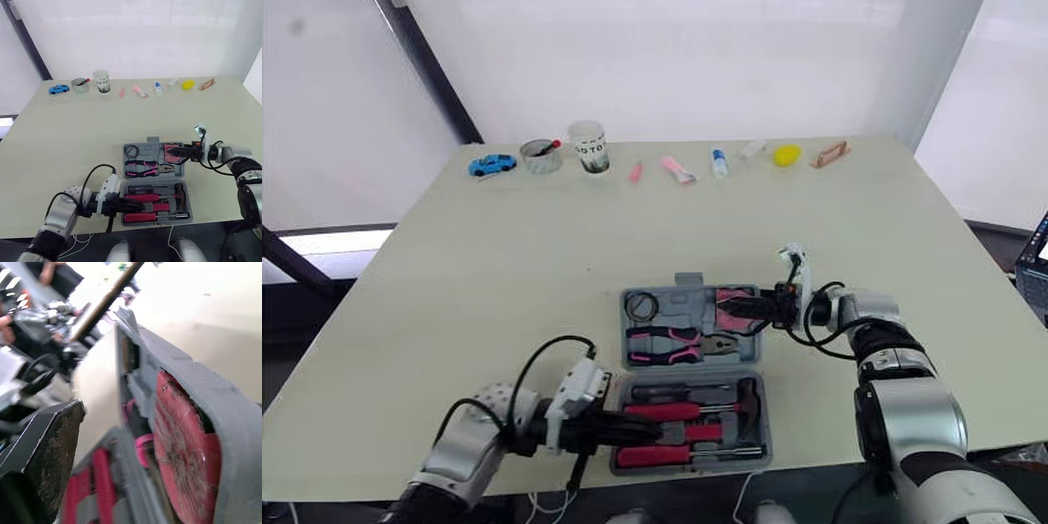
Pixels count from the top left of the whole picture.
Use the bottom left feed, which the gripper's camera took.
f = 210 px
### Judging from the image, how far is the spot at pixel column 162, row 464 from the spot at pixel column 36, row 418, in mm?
79 mm

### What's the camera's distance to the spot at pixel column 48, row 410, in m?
0.077 m

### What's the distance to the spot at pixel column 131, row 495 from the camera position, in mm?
198 mm

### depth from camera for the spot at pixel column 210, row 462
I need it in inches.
2.4 in

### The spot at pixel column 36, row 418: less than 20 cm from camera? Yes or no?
yes

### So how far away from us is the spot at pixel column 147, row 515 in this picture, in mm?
171 mm

